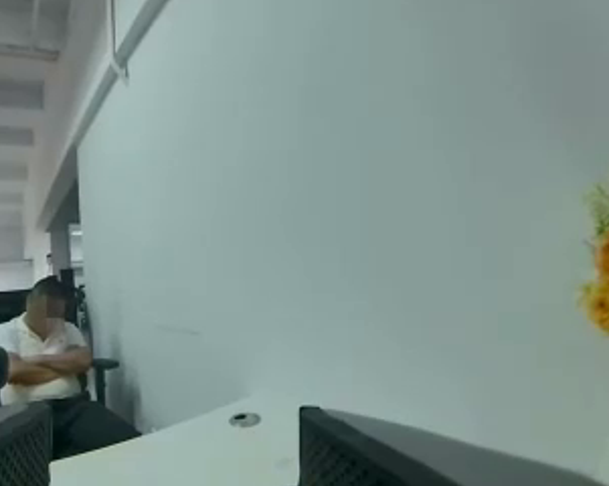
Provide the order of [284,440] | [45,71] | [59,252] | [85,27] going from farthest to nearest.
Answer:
[59,252] > [45,71] > [85,27] > [284,440]

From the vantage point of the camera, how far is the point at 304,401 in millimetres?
639

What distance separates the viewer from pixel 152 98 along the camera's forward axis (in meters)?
0.96

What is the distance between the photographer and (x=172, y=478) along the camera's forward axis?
1.245ft

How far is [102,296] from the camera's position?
1.45 meters

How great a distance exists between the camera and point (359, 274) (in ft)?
1.84

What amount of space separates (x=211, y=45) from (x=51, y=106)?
8.404 ft

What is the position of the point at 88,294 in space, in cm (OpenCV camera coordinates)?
(-141.9, 35.9, 166.9)

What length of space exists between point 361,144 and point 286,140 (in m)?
0.17

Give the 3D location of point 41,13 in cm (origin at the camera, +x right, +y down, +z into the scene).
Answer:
(-190.7, -198.6, 150.8)

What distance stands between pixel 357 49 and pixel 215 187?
466mm

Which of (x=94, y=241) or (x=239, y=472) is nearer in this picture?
(x=239, y=472)

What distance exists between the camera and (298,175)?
2.050 feet

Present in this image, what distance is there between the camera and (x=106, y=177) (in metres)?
1.32

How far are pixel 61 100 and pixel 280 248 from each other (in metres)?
2.46

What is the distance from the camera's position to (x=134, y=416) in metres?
1.25

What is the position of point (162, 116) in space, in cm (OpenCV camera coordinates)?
(-45.6, -44.9, 92.8)

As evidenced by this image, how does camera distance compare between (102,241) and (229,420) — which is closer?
(229,420)

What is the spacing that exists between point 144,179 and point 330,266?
0.83 m

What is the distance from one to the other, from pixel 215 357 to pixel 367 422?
0.83 meters

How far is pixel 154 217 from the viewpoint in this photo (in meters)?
1.00

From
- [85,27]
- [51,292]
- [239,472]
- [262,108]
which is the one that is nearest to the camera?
[239,472]

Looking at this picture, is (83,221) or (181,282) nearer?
(181,282)
